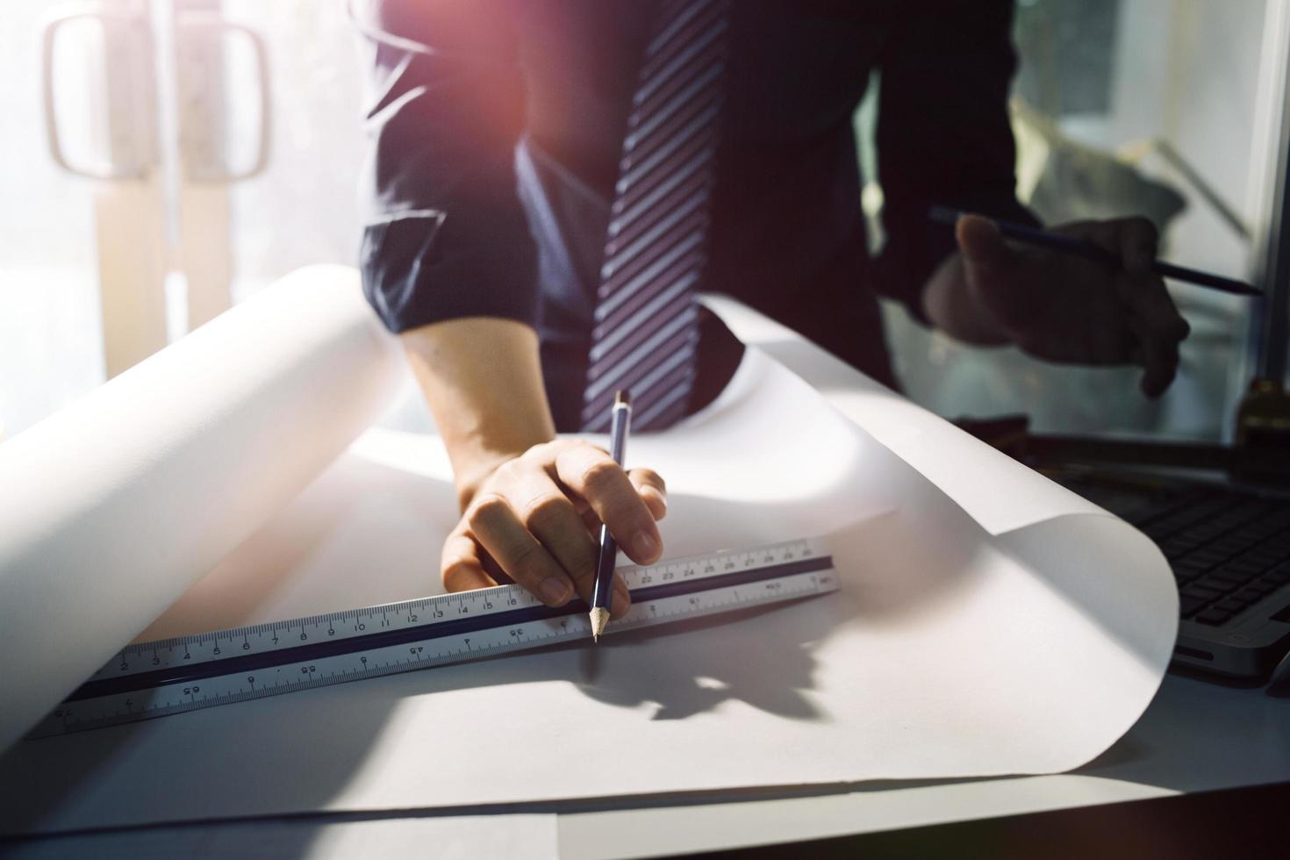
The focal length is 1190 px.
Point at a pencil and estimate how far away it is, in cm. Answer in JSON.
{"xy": [1095, 253], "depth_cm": 56.3}
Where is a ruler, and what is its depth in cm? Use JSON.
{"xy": [422, 636], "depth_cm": 42.1}
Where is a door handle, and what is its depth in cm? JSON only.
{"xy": [205, 110], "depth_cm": 112.8}
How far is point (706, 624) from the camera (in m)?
0.445
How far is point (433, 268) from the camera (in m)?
0.547
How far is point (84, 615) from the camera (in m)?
0.381
